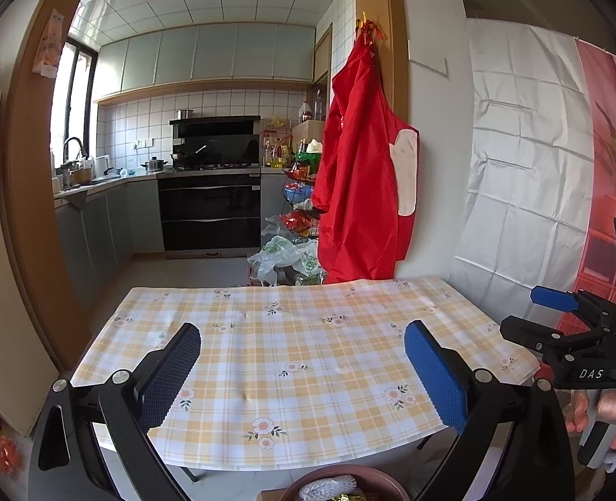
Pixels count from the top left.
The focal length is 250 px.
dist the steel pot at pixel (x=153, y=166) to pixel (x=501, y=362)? ~278.9 cm
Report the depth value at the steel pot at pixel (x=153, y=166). ~204.4 cm
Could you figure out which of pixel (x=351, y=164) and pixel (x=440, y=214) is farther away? pixel (x=440, y=214)
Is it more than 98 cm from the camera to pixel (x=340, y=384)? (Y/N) N
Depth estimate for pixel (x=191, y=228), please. ~203.6 cm
